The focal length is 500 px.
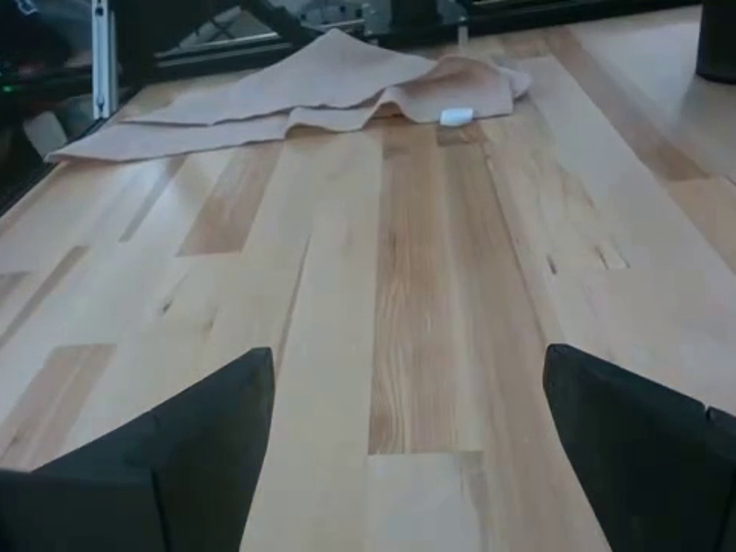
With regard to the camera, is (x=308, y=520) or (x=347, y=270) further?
(x=347, y=270)

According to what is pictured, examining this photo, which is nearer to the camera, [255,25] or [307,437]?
[307,437]

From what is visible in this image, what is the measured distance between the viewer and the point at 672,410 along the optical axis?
7.3cm

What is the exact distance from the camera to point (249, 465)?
0.088 meters

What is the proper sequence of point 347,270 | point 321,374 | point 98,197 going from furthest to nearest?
point 98,197
point 347,270
point 321,374

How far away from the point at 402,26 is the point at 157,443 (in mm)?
635

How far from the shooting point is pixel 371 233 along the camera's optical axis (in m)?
0.310

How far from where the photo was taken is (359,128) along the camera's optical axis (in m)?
0.436

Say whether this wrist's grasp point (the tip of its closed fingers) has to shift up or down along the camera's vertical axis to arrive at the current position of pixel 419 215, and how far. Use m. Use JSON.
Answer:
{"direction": "up", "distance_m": 0.058}

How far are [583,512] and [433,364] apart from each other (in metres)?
0.083

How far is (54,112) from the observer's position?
2.028 feet

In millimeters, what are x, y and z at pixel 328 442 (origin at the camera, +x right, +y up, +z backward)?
(-16, -67, -201)

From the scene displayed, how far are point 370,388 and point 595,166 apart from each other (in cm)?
22.7

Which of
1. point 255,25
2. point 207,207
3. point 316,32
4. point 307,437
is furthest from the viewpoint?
point 255,25

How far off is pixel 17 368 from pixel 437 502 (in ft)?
0.753

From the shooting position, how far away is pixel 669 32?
51.2 centimetres

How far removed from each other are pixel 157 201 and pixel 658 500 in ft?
1.274

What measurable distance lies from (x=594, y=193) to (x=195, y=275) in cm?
25.2

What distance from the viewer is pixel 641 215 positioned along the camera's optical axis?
0.286 meters

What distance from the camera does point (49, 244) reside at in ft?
1.175

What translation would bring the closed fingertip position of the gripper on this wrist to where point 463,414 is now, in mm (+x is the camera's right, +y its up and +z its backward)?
(30, -38, -93)

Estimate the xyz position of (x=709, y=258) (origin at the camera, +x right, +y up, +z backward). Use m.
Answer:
(0.173, 0.009, -0.252)

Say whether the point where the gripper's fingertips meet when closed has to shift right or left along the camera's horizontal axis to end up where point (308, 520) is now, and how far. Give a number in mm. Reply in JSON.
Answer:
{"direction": "left", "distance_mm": 31}

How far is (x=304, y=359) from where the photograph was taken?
23.7 cm

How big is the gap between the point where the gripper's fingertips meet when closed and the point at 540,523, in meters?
0.098

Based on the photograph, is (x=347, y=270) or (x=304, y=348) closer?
(x=304, y=348)

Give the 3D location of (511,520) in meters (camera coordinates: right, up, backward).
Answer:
(0.049, -0.083, -0.168)
